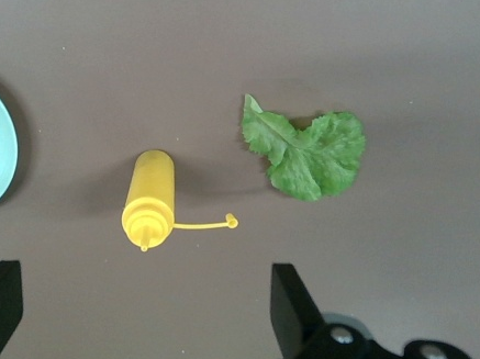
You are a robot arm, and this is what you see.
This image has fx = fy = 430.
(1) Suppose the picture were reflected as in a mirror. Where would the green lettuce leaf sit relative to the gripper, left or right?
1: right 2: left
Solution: 2
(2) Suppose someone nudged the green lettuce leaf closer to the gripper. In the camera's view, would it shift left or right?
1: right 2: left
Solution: 2
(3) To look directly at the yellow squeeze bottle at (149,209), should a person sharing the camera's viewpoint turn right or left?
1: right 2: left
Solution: 2
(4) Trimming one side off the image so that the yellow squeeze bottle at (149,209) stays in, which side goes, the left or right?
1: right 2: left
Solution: 1
